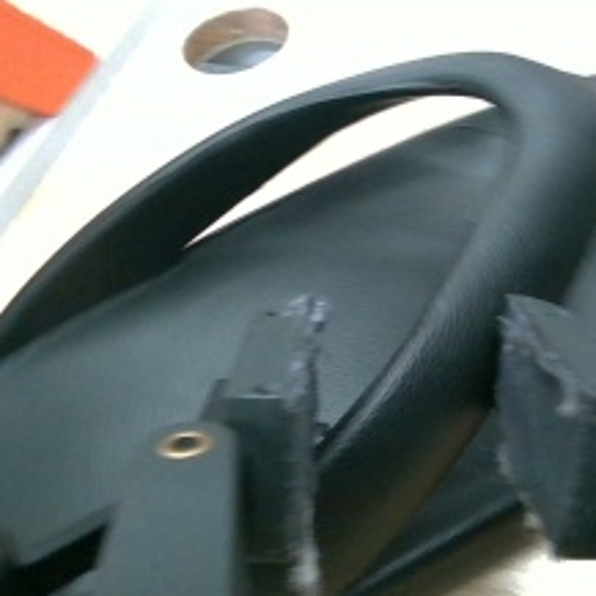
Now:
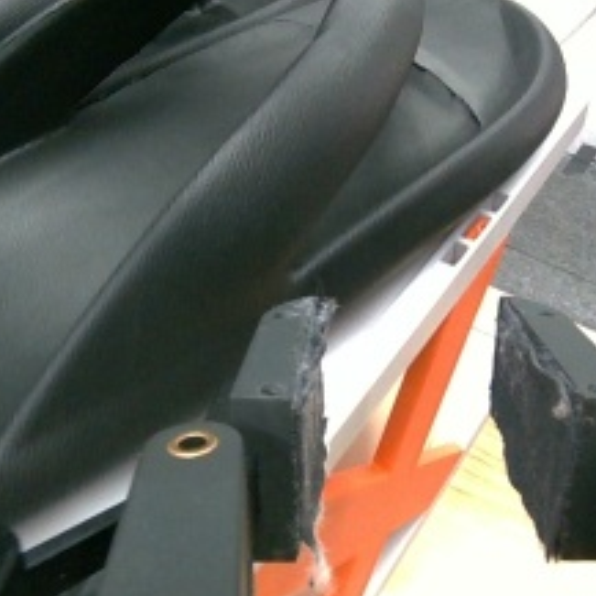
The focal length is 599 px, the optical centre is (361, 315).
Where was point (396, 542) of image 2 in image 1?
[15, 155]
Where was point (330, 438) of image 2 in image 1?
out of view
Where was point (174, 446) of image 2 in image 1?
on the gripper
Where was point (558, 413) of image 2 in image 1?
on the gripper
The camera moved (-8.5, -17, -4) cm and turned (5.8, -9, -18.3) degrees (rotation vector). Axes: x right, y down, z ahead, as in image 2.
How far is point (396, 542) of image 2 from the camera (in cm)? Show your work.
Match in image 1: (15, 155)
Lens distortion: small
Corrected for the turn = (15, 155) rotated by (-5.8, 9, 18.3) degrees = (188, 149)
Shift in y = 149 - 542 = -393 px
Pixels from centre = 149 - 315 = -166 px
Depth = (focal length × move down - pixels from centre × move ahead) / shift = (599 × (-17) - (-166) × (-4)) / (-393) = (-10183 - 664) / (-393) = -10847 / (-393) = 27.6 cm
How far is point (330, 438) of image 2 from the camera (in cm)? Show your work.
Match in image 1: out of view, so can't triangulate
Depth ≈ 11.9 cm
